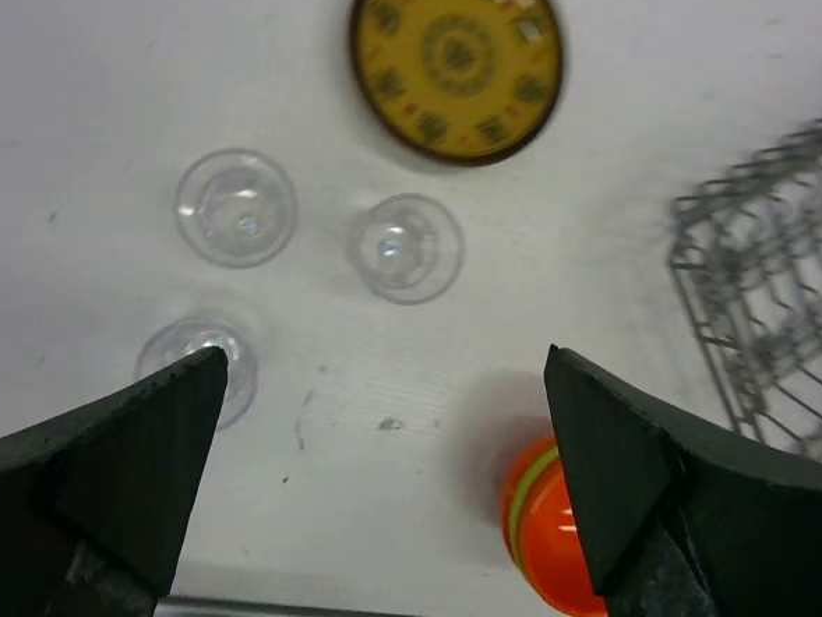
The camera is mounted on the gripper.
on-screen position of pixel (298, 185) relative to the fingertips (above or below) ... above
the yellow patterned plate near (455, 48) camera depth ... 36.2 centimeters
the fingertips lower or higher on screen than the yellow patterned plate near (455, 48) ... lower
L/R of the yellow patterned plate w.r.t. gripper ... right
